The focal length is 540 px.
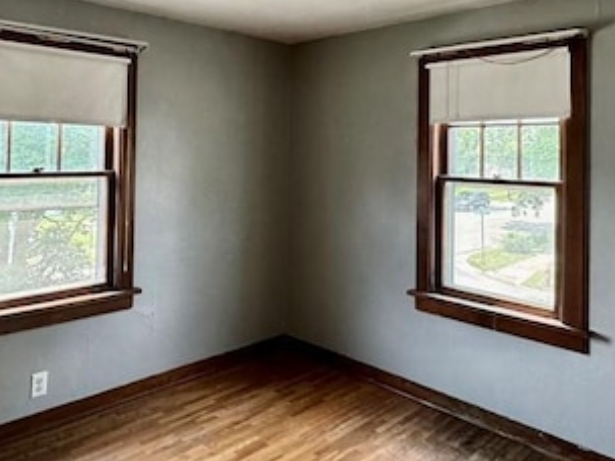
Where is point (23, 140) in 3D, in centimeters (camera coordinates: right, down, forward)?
(-151, -49, 278)

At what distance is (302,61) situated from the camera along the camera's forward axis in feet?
13.0

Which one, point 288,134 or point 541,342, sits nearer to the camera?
point 541,342

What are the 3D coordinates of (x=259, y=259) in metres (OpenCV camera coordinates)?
(-0.36, 0.18, 4.11)

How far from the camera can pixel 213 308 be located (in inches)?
152

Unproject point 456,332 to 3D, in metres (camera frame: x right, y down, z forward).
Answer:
(0.86, 0.56, 3.37)

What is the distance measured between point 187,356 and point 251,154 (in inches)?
56.5

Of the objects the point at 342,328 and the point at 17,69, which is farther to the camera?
the point at 342,328

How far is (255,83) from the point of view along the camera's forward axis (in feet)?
12.6

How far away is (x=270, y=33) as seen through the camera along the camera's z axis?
3.68 meters

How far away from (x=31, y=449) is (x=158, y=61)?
223cm

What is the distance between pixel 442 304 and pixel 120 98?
2.25 metres

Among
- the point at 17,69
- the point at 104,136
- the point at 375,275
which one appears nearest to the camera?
the point at 17,69

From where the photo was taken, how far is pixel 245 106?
12.5 feet

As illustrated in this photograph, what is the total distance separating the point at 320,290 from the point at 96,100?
2.06 metres

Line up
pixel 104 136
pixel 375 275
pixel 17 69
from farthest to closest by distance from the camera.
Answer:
pixel 375 275
pixel 104 136
pixel 17 69

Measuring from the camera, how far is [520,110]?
2882 mm

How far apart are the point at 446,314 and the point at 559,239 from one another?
31.1 inches

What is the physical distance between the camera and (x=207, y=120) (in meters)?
3.61

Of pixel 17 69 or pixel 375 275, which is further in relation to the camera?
pixel 375 275

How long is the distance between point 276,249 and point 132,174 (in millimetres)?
1348

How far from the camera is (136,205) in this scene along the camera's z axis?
3316 millimetres

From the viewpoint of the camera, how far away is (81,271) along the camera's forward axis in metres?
3.20
